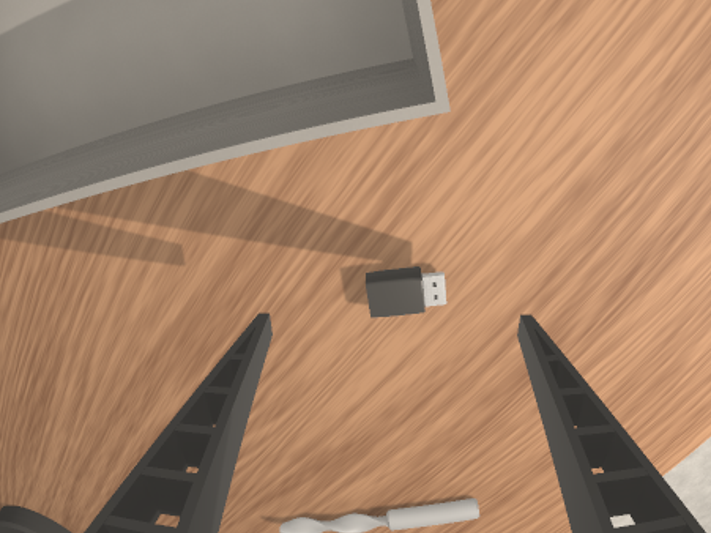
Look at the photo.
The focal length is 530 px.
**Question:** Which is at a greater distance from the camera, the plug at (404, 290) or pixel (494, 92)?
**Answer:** The plug at (404, 290).

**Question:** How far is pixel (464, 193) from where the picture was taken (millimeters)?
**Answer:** 195 millimeters.

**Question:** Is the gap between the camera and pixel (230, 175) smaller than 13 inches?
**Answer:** Yes.

